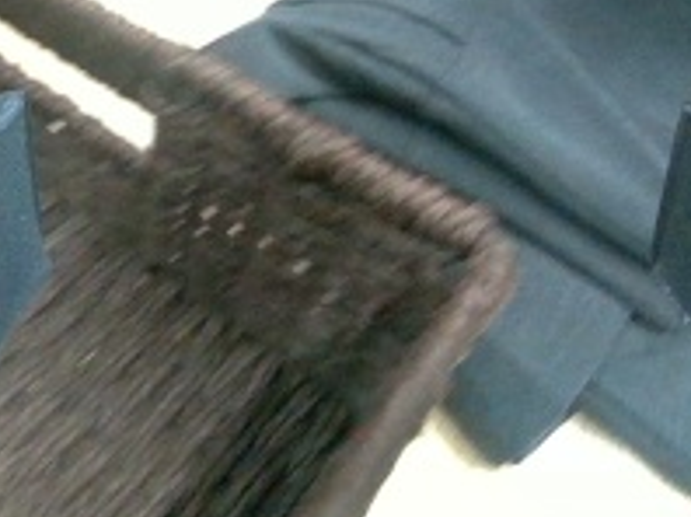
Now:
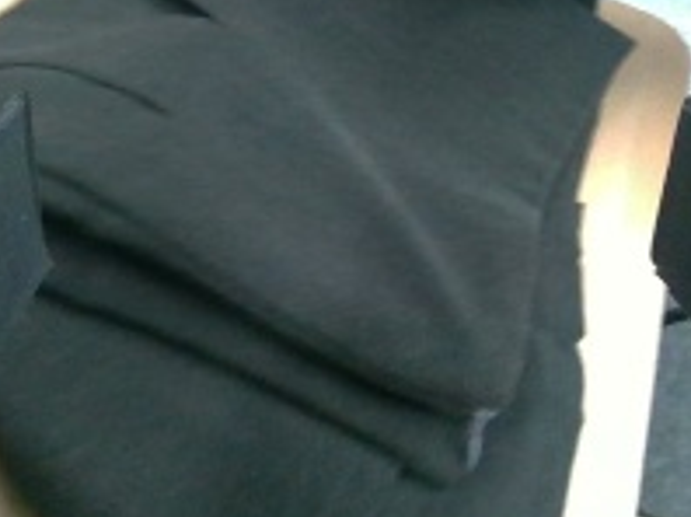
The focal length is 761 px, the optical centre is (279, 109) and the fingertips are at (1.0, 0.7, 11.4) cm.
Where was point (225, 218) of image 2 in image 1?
[515, 117]
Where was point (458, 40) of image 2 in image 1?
[676, 22]
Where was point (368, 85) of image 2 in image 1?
[603, 48]
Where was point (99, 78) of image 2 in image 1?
[413, 15]
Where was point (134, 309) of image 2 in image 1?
[447, 173]
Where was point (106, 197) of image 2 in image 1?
[438, 85]
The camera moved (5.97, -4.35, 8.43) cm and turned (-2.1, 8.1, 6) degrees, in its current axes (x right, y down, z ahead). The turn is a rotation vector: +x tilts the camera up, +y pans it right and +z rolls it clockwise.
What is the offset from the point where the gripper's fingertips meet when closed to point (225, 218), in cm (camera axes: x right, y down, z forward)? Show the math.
Same point in image 1: (515, 117)
Lens distortion: small
Corrected for the turn = (515, 117) rotated by (2.1, -8.1, -6) degrees = (400, 71)
Parallax in x = 400 - 225 = 175 px
Pixels from centre = 400 - 279 = 121 px
Depth = (focal length * move right - pixels from centre * move ahead) / parallax = (761 * 5.97 - 121 * 8.43) / 175 = (4543.17 - 1020.03) / 175 = 3523.14 / 175 = 20.1 cm
Right of the camera = (x - centre x) * depth / focal length = (225 - 279) * 20.1 / 761 = -1.4 cm
Down from the camera = (y - centre y) * depth / focal length = (218 - 109) * 20.1 / 761 = 2.9 cm
From the fingertips = (right, down, depth) - fingertips = (-1.4, 2.9, 20.1) - (1.0, 0.7, 11.4) = (-2.4, 2.2, 8.7) cm
Between the fingers? no
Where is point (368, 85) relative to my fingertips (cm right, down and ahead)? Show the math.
Same point in image 1: (603, 48)
Lens distortion: small
Corrected for the turn = (603, 48) rotated by (2.1, -8.1, -6) degrees = (475, -3)
Parallax in x = 475 - 368 = 107 px
Pixels from centre = 475 - 279 = 196 px
Depth = (focal length * move right - pixels from centre * move ahead) / parallax = (761 * 5.97 - 196 * 8.43) / 107 = (4543.17 - 1652.28) / 107 = 2890.89 / 107 = 27.0 cm
Right of the camera = (x - centre x) * depth / focal length = (368 - 279) * 27.0 / 761 = 3.2 cm
Down from the camera = (y - centre y) * depth / focal length = (85 - 109) * 27.0 / 761 = -0.9 cm
From the fingertips = (right, down, depth) - fingertips = (3.2, -0.9, 27.0) - (1.0, 0.7, 11.4) = (2.2, -1.6, 15.6) cm
Between the fingers? no
